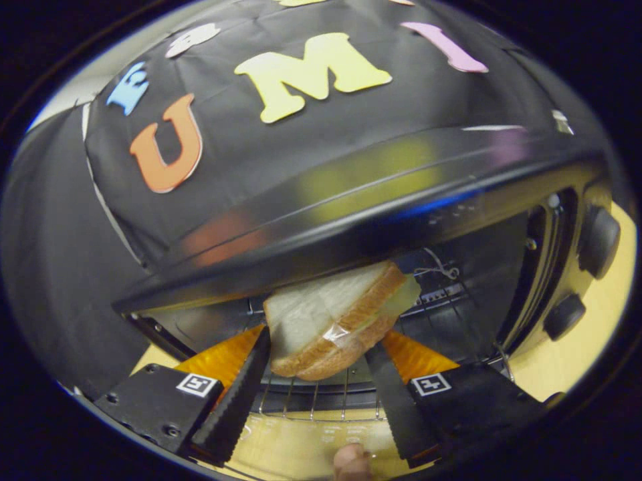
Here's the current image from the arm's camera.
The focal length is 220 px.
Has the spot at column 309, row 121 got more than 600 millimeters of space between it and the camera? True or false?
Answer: False.
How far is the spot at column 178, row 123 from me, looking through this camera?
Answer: 405 millimeters.
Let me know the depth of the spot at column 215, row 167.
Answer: 444 millimeters.
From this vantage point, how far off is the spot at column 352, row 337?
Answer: 100 millimeters.
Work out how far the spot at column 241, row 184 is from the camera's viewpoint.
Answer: 453 millimeters.
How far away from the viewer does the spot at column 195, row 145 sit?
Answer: 428 millimeters.
